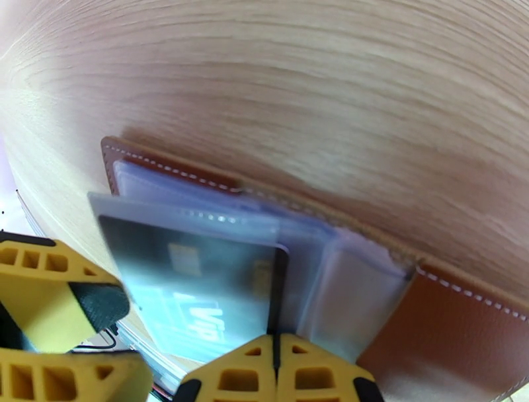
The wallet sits five centimetres from the gripper's fingertips.
